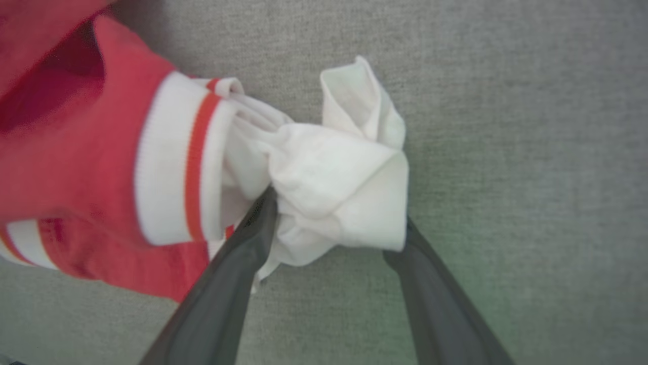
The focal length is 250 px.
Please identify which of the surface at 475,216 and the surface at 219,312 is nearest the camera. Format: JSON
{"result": "surface at 219,312"}
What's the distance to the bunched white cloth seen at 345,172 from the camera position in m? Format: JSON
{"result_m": 0.071}
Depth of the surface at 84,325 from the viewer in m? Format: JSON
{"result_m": 0.129}
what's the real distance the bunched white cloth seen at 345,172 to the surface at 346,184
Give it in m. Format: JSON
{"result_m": 0.004}
